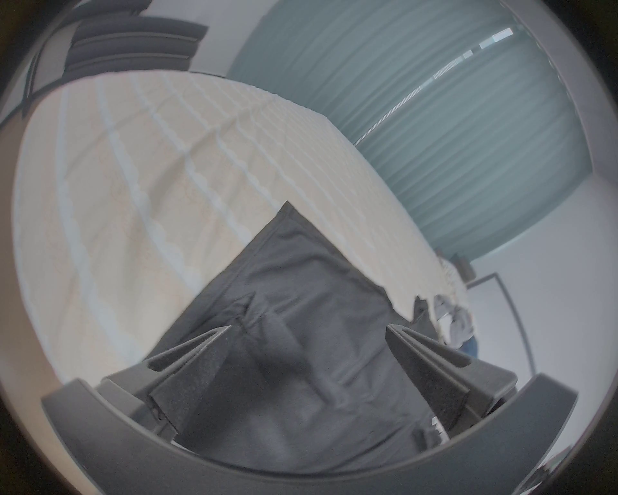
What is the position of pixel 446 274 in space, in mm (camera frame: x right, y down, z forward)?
(1108, 212, 1086)

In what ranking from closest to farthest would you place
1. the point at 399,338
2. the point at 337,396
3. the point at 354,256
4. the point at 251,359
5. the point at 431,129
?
the point at 399,338 < the point at 251,359 < the point at 337,396 < the point at 354,256 < the point at 431,129

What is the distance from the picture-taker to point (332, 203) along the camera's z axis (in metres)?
0.352

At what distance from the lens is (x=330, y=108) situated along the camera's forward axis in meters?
1.150

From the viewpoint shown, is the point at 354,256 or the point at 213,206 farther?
the point at 354,256

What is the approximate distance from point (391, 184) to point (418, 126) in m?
0.541

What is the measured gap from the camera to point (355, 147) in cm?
126.1

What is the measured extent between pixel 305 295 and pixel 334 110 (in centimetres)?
155.9

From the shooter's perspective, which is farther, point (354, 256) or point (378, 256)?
point (378, 256)

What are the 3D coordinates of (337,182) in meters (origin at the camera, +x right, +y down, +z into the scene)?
(0.082, -0.177, 0.436)

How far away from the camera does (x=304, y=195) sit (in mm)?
297

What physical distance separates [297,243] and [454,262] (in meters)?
2.004

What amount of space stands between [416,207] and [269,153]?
151.0cm

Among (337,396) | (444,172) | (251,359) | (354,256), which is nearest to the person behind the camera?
(251,359)

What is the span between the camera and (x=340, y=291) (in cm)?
22.7

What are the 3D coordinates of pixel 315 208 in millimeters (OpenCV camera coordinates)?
(14, -70, 297)

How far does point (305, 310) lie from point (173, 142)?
274mm

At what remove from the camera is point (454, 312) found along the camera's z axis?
19.61 inches

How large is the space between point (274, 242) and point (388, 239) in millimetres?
410

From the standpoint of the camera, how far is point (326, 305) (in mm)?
199

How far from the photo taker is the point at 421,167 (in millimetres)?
1145

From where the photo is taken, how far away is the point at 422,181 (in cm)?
120.1
